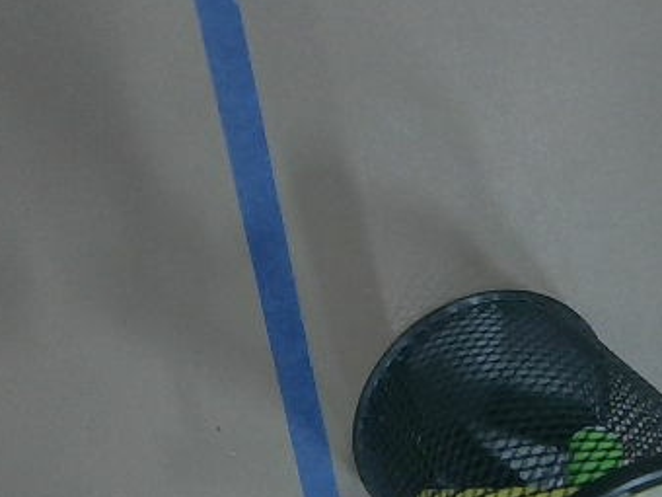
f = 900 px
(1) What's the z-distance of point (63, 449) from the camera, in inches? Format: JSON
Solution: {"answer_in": 9.6}
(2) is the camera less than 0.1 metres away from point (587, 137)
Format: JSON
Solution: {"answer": false}
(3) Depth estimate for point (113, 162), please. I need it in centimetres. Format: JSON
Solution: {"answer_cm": 22.2}
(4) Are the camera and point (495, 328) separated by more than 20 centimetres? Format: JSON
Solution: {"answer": true}
